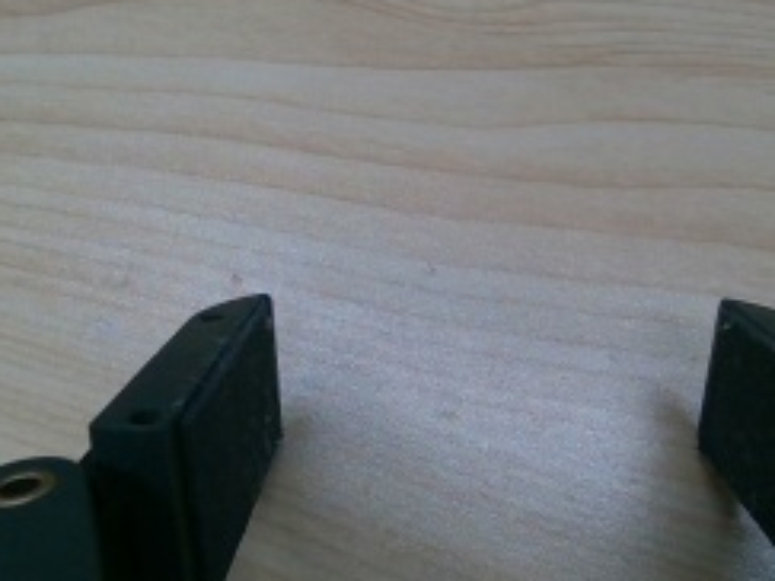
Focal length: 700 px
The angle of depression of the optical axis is 59 degrees.
